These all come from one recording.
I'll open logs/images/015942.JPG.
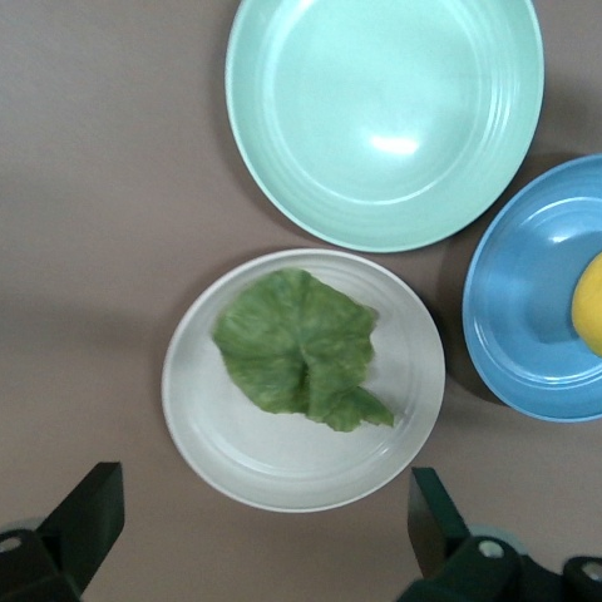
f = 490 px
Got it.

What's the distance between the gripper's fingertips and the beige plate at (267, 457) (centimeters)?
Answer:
around 21.0 cm
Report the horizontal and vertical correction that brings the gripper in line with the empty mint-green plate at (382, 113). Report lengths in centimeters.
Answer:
6.6 cm right / 17.5 cm up
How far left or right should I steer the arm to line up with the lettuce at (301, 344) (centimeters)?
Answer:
1.3 cm right
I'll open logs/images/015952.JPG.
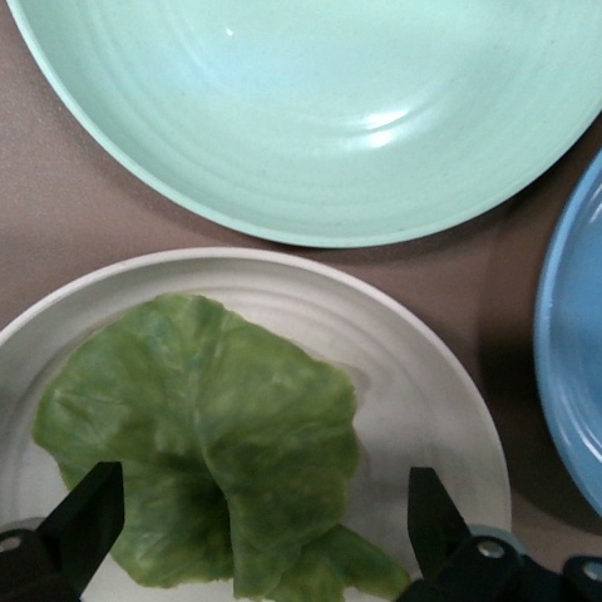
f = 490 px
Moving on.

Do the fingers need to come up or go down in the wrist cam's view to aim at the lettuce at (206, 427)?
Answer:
up
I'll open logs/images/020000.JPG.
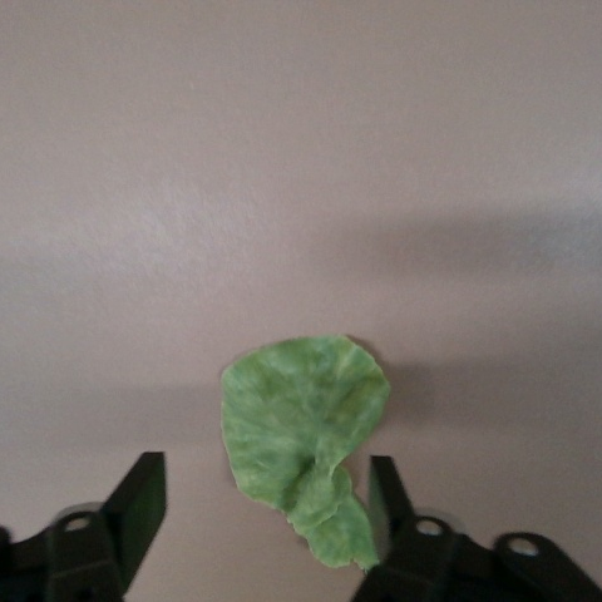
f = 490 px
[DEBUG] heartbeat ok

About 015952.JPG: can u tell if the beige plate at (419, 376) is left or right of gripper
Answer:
right
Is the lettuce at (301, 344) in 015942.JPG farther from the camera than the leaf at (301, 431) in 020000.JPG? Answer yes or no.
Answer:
yes
